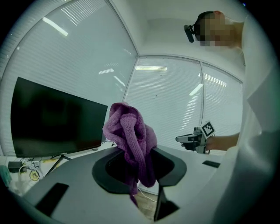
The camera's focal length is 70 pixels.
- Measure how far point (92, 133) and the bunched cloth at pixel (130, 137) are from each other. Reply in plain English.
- Around 46.2cm.
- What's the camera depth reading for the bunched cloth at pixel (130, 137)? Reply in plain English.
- The bunched cloth at pixel (130, 137) sits about 8.3cm away.
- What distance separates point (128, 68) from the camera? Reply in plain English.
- 92.4cm, roughly.
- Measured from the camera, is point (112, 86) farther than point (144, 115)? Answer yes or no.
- no
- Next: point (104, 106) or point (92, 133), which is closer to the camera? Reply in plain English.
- Point (92, 133) is closer to the camera.
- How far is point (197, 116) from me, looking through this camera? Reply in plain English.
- Roughly 69.6cm.
